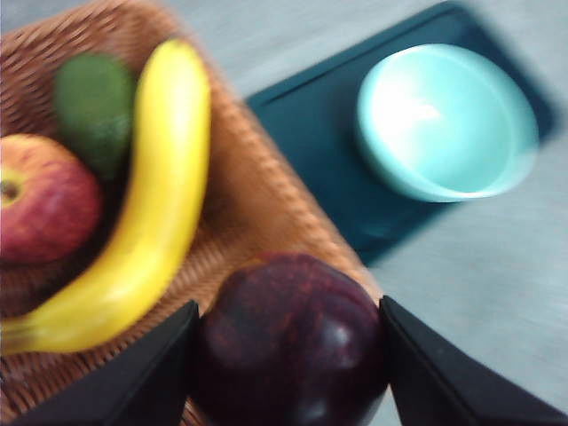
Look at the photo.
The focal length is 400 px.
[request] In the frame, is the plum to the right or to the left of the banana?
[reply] right
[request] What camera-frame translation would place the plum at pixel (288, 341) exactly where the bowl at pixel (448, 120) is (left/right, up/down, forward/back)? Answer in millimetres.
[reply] 133 right, 108 up and 245 forward
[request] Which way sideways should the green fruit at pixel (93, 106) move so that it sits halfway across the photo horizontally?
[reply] right
